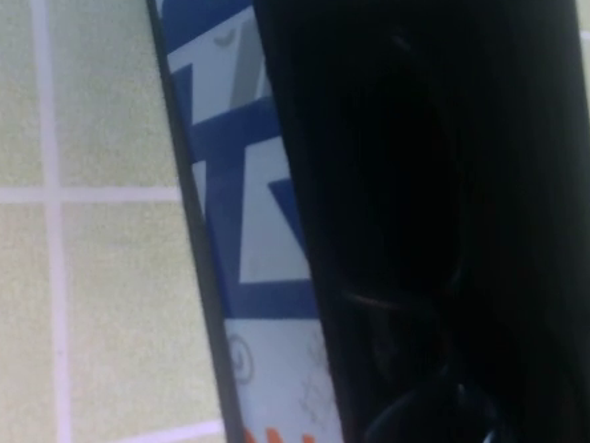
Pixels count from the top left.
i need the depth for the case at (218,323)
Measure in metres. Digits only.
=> 0.163
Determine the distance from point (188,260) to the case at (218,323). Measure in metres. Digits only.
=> 0.015
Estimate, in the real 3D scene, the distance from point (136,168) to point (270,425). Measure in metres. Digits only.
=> 0.057
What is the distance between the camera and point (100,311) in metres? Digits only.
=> 0.153
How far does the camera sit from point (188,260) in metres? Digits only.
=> 0.165
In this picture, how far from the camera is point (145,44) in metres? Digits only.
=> 0.165
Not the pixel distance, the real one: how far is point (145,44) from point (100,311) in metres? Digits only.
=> 0.055
